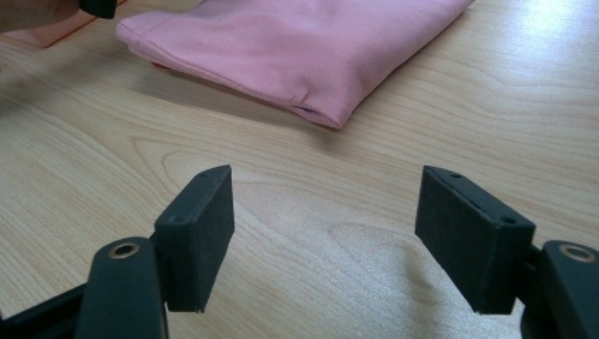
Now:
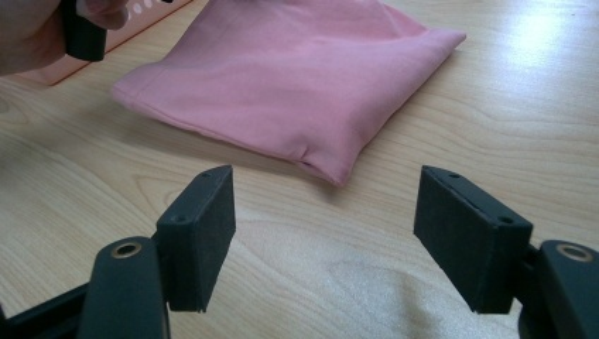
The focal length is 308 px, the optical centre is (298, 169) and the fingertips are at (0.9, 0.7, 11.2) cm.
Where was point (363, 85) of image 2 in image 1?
[367, 31]
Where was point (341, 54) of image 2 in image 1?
[347, 4]
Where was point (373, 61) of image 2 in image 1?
[379, 11]
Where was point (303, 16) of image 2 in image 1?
out of view
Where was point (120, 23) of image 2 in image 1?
out of view
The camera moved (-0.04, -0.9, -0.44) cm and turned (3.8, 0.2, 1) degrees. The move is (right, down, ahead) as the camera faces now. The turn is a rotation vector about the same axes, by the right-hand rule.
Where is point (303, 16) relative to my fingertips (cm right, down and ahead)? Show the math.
Same point in image 1: out of view, so can't triangulate
Estimated depth ≈ 23.8 cm
Right of the camera = (x - centre x) × depth / focal length = (303 - 298) × 23.8 / 308 = 0.4 cm
Down from the camera = (y - centre y) × depth / focal length = (16 - 169) × 23.8 / 308 = -11.8 cm
From the fingertips = (right, down, depth) - fingertips = (0.4, -11.8, 23.8) - (0.9, 0.7, 11.2) = (-0.5, -12.5, 12.6) cm
If I closed now, would that point be between the fingertips? no
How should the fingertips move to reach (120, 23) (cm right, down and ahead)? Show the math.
Same point in image 1: out of view, so can't triangulate
Estimated depth ≈ 20.8 cm
Right of the camera ≈ -12.2 cm
Down from the camera ≈ -10.0 cm
From the fingertips = (right, down, depth) - fingertips = (-12.2, -10.0, 20.8) - (0.9, 0.7, 11.2) = (-13.1, -10.7, 9.6) cm
If I closed now, would that point be between the fingertips? no
